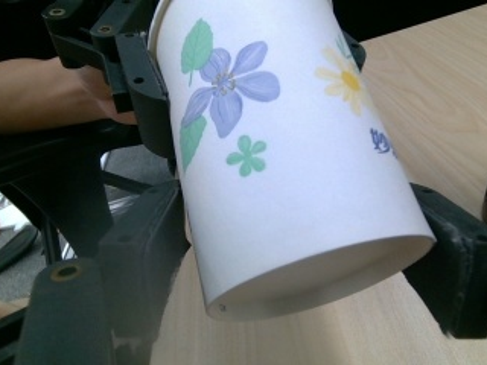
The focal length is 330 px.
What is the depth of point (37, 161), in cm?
33.5
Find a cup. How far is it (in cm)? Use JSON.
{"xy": [292, 152], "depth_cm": 6.7}
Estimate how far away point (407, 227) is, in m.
0.067
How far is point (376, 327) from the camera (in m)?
0.167
